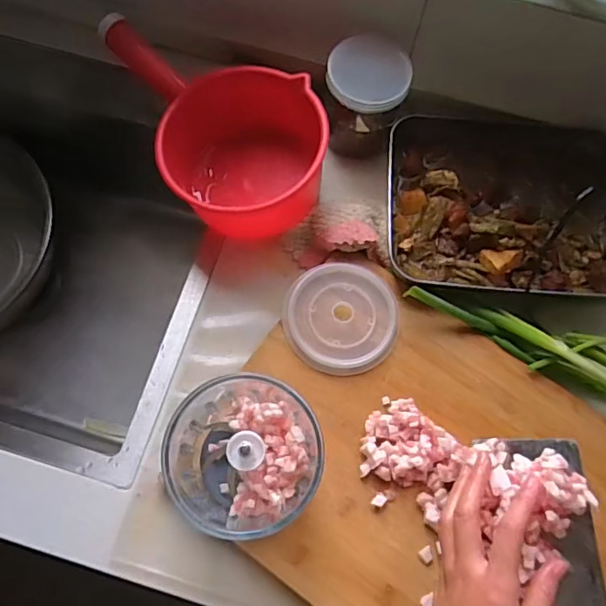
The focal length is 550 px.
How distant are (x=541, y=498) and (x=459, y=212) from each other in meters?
0.29

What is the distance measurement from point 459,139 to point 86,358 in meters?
0.58

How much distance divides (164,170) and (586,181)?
1.497ft

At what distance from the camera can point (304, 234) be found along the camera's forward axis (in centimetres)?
58.6

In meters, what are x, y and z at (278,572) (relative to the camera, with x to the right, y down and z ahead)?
(-0.022, 0.235, 0.477)

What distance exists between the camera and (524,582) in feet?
1.31

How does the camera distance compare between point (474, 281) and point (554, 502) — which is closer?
point (554, 502)

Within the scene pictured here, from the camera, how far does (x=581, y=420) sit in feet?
1.76

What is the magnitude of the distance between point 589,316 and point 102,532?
0.56 metres

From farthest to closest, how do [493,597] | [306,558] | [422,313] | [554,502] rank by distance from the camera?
[422,313] > [306,558] > [554,502] > [493,597]

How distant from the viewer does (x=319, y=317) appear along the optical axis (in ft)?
1.78

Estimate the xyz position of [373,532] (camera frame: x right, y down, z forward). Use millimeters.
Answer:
(63, 206, 490)

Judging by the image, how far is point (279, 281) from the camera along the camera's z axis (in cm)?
58.8

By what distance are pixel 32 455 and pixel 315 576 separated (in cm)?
29.6

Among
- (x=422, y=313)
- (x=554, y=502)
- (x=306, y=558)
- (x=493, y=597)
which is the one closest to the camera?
(x=493, y=597)

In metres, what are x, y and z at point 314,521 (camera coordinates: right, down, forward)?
(0.011, 0.197, 0.492)

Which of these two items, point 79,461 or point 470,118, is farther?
point 470,118

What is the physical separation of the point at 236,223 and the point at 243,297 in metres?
0.08

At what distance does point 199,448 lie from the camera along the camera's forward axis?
0.49 m

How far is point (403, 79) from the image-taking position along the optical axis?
1.824 feet

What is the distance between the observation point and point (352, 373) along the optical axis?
529mm

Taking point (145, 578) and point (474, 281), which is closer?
point (145, 578)

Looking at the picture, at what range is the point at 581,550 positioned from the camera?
1.335 ft
